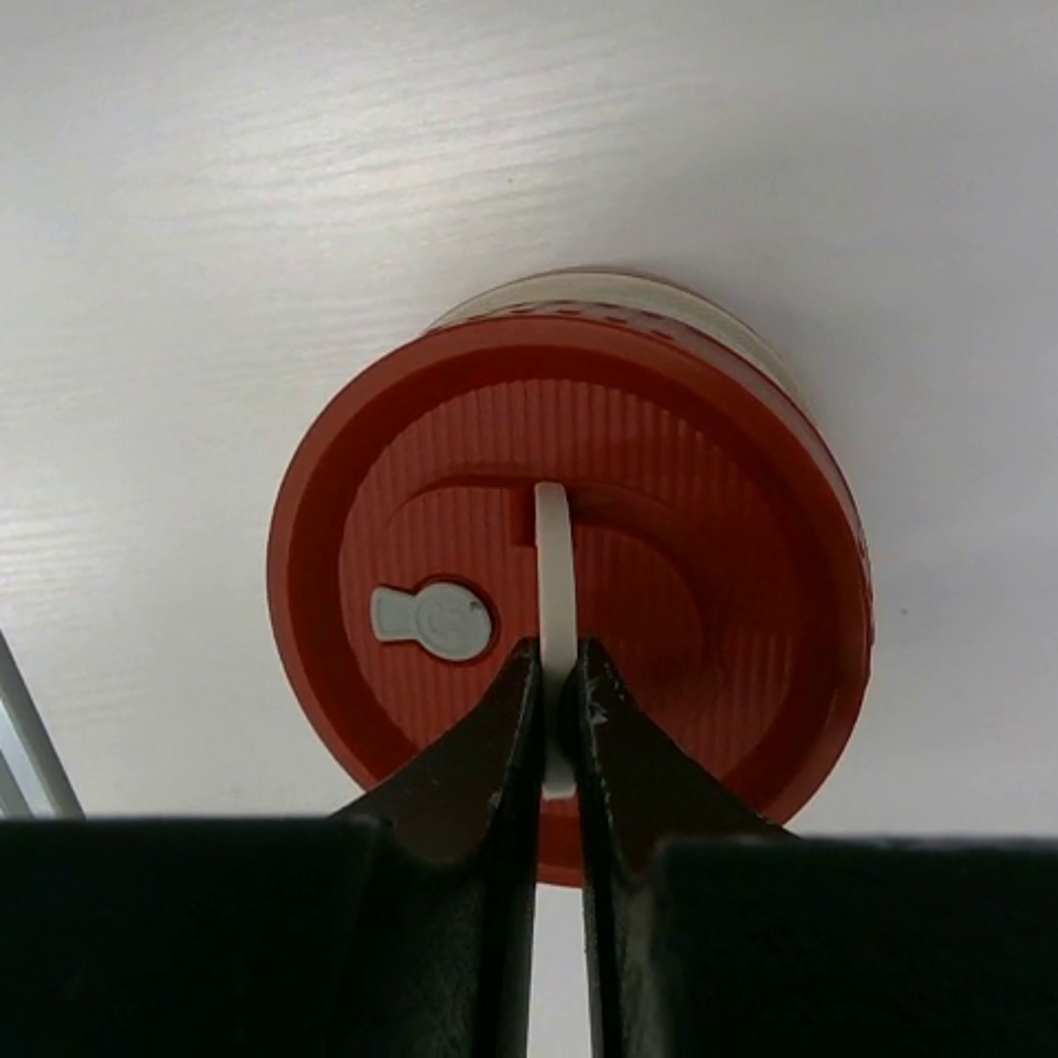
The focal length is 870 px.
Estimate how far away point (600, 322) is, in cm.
14.0
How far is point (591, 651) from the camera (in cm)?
13.6
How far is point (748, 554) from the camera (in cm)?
14.8
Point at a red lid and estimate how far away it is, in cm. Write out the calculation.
Pixel: (719, 545)
Endpoints: (271, 527), (866, 578)
Size in the image = √((866 − 271)² + (578 − 527)²) = 597 px
Actual size ≈ 10.7 cm
Depth = focal length × actual size ÷ size in the image = 870 × 10.7 ÷ 597 = 15.6 cm
